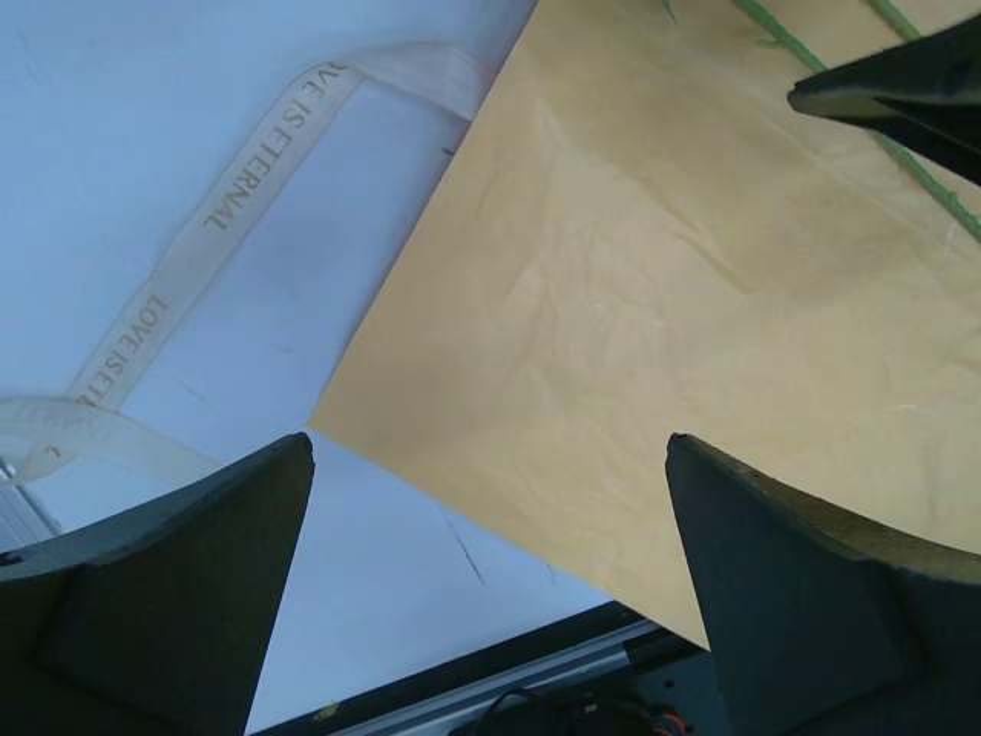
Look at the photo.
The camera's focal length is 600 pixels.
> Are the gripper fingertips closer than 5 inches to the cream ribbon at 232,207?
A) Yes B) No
B
